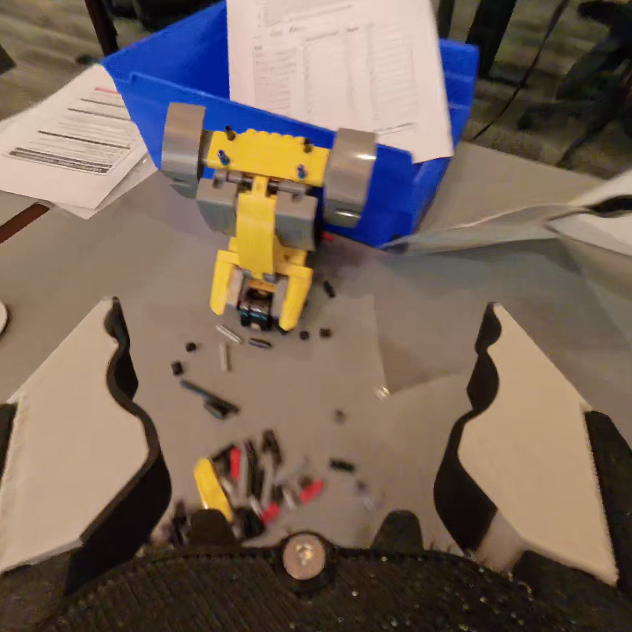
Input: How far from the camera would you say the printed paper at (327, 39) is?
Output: 15.7 in or so.
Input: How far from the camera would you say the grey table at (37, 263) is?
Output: 12.4 in or so.
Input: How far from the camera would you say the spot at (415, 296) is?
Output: 12.4 in or so.
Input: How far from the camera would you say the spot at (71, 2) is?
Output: 106.0 in or so.
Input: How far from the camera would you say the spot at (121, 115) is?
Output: 18.1 in or so.
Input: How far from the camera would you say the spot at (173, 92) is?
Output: 12.0 in or so.
